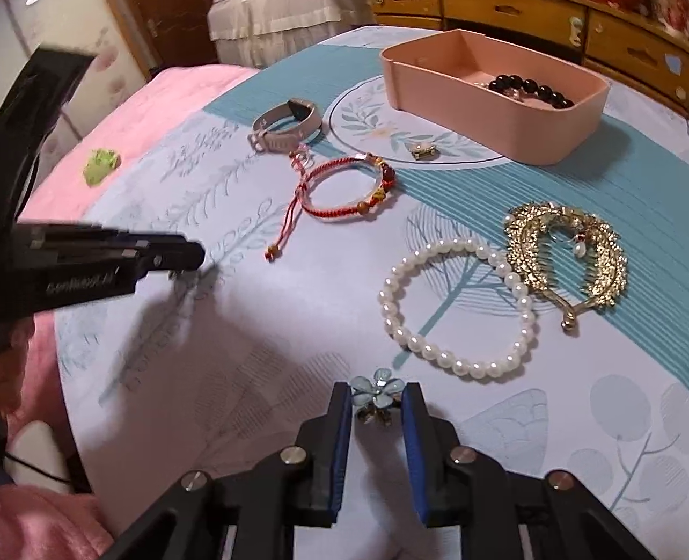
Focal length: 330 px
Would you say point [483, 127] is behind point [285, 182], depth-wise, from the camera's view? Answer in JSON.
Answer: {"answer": false}
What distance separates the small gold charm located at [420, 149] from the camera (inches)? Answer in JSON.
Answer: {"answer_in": 8.3}
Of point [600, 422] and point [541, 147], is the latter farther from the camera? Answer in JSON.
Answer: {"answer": true}
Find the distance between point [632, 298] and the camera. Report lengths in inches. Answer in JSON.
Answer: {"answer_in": 4.8}
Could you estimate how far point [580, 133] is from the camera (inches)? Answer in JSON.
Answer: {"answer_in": 7.0}
